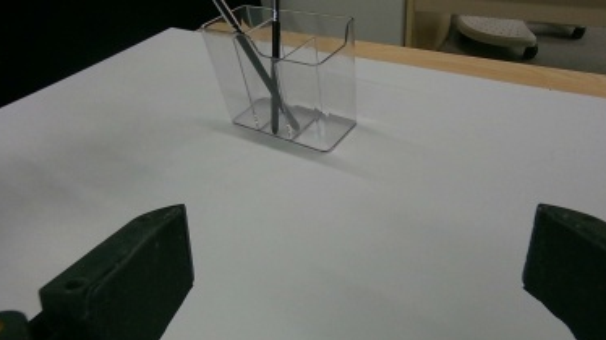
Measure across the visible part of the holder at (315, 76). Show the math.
Physical size: about 13.3 cm
Opposite edges: (216, 76), (354, 76)
Apparent size = 354 - 216 = 138 px
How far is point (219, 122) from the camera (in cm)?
38.5
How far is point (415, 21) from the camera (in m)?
1.443
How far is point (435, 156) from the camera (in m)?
0.309
